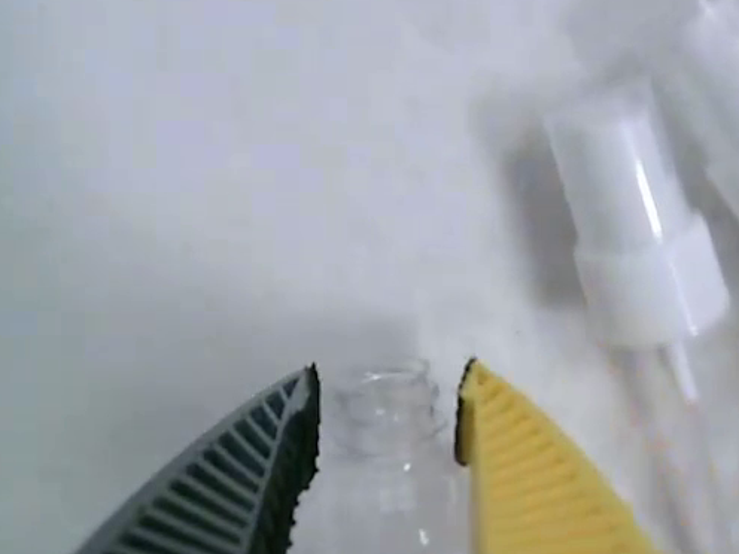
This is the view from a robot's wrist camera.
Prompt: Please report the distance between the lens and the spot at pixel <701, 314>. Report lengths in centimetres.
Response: 13.0 cm

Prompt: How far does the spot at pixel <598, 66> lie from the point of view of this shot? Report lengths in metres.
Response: 0.130 m

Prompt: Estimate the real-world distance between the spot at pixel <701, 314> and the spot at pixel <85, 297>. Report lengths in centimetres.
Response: 13.0 cm

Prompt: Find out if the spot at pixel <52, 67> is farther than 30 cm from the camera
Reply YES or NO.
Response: NO

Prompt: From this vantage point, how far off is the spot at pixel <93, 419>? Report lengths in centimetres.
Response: 16.0 cm

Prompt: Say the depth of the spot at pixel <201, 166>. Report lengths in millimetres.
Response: 143 mm

